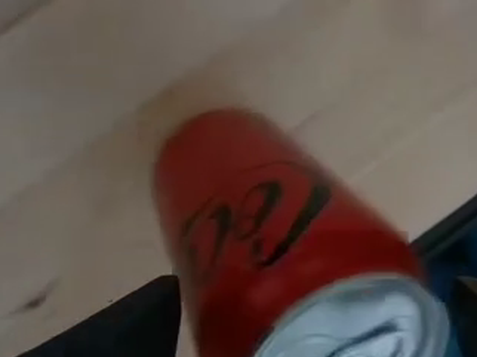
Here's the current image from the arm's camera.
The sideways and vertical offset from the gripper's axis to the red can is 1.1 cm left and 0.0 cm up.
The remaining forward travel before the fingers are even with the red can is 1.3 cm.
